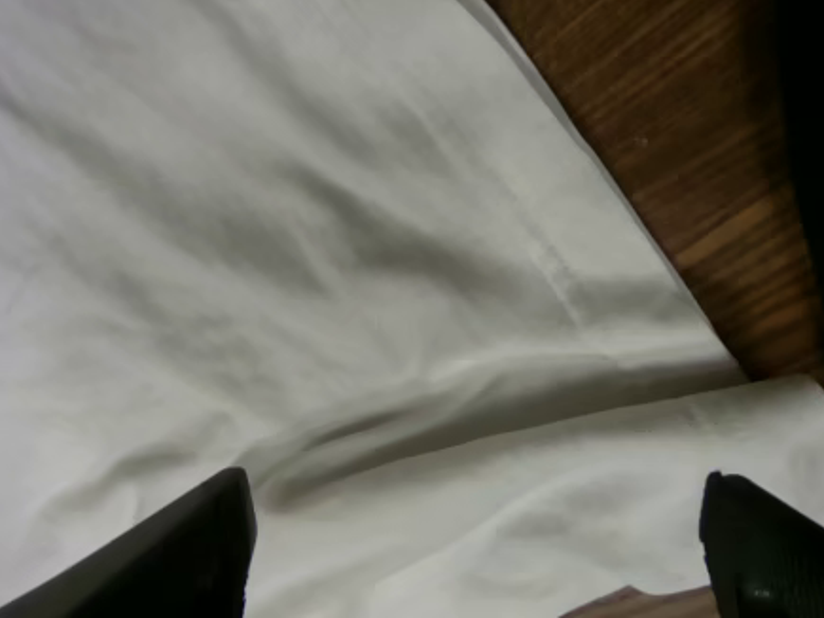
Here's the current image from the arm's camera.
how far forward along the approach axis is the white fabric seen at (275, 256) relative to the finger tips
approximately 8.4 cm
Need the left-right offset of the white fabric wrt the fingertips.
6.0 cm to the left
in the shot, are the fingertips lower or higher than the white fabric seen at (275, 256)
lower
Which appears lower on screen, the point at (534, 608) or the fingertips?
the point at (534, 608)
